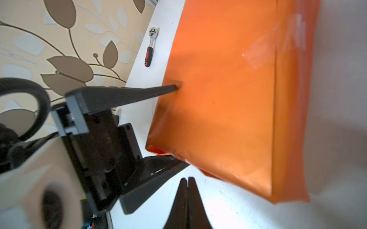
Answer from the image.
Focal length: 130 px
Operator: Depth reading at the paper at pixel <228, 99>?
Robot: approx. 89 mm
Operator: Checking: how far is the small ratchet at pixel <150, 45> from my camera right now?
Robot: approx. 443 mm
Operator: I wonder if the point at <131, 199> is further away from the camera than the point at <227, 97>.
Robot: yep
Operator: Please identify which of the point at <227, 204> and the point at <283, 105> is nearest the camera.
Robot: the point at <283, 105>
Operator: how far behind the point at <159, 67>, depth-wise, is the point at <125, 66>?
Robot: approx. 263 mm
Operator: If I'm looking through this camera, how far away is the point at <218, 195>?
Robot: approx. 150 mm
